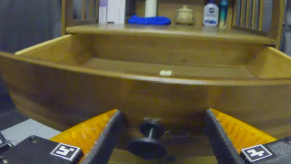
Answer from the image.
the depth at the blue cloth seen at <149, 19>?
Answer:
531 mm
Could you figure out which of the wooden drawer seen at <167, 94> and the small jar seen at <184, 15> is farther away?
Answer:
The small jar
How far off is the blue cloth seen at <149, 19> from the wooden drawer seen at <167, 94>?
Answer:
457 mm
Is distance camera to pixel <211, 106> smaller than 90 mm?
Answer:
Nope
